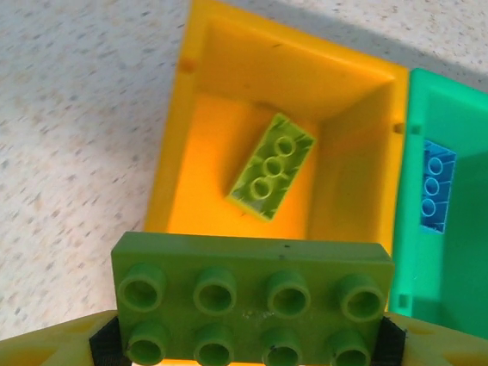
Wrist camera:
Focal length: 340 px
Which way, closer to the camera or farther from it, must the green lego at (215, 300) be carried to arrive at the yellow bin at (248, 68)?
farther

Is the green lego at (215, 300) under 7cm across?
Yes

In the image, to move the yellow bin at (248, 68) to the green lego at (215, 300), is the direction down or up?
down

